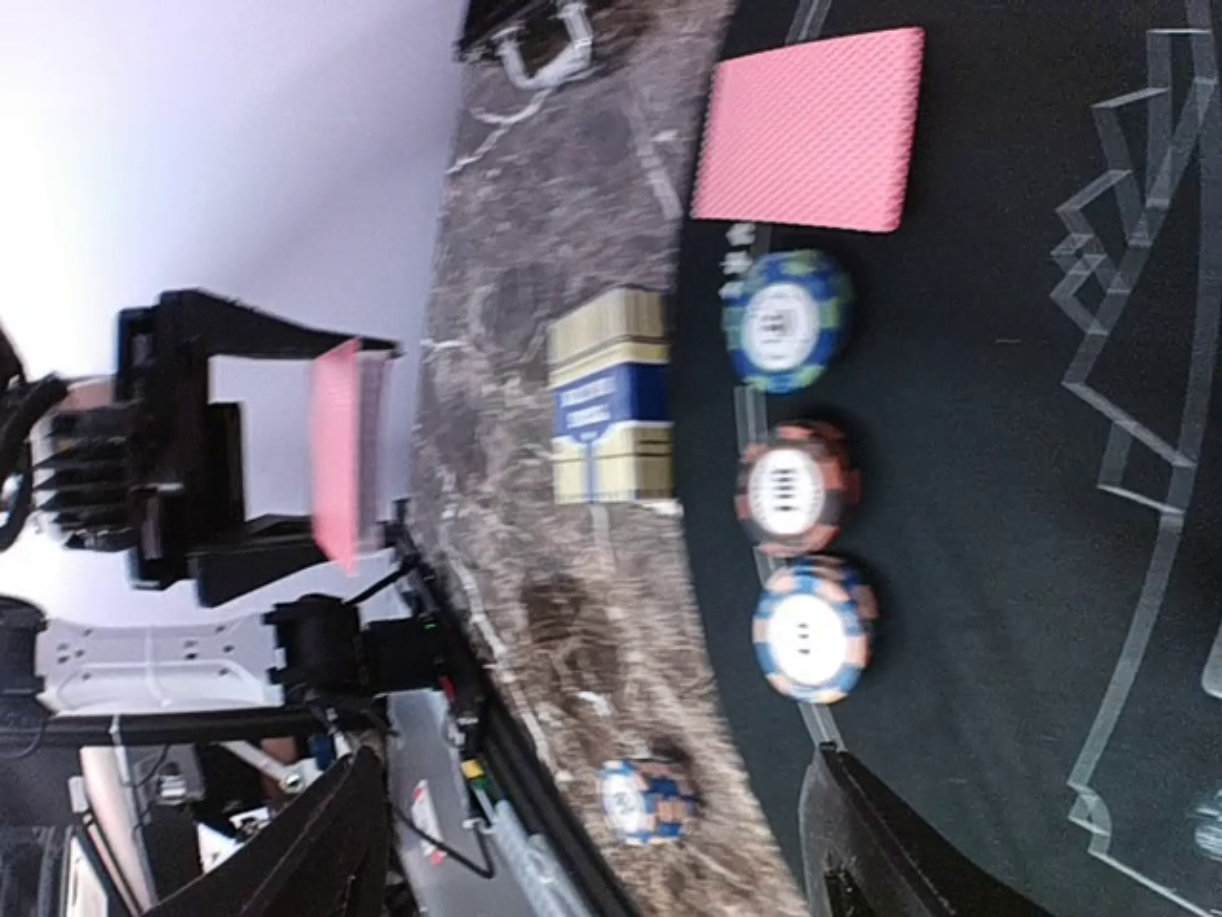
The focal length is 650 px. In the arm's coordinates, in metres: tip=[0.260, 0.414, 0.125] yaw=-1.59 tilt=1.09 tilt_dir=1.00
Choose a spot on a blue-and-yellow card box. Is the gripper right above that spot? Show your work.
Blue-and-yellow card box: pixel (608, 352)
Where the gripper would land: (955, 659)
Gap right in the picture ≈ -0.147 m
Gap up in the picture ≈ 0.103 m
Picture right, in the arm's axes = (cos(yaw), sin(yaw)) = (cos(-1.59), sin(-1.59)) = (-0.019, -1.000)
Picture up, in the arm's axes = (-sin(yaw), cos(yaw)) = (1.000, -0.019)
Move = gap right × picture right + gap up × picture up = -0.147 × (-0.019, -1.000) + 0.103 × (1.000, -0.019) = (0.106, 0.145) m
Target = tip + move = (0.260, 0.414) + (0.106, 0.145) = (0.366, 0.559) m
Distance to move = √(0.106² + 0.145²) = 0.180 m
Lined up (within 0.02 m)? 0.180 ≥ 0.02, so no
